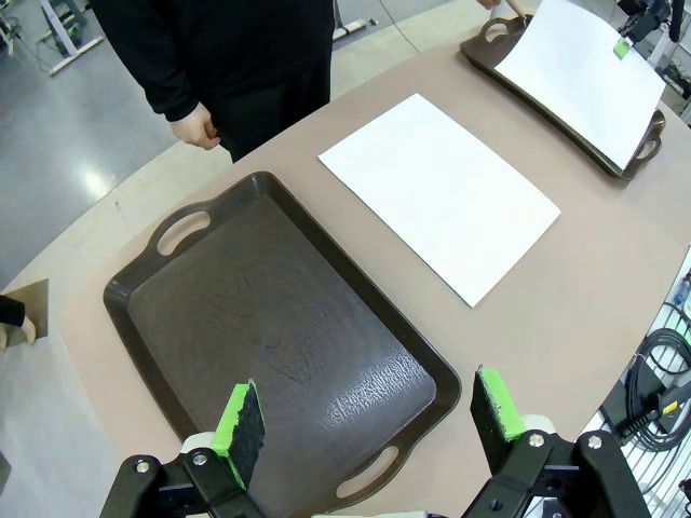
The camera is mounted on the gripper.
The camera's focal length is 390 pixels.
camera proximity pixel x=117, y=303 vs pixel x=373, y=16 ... pixel x=117, y=303
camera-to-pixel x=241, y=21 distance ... 53.9 centimetres
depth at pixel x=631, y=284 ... 46.2 centimetres
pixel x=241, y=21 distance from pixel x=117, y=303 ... 47.6 centimetres
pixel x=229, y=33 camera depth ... 54.9 centimetres
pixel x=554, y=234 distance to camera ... 49.5 centimetres
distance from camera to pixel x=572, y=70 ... 55.1 centimetres
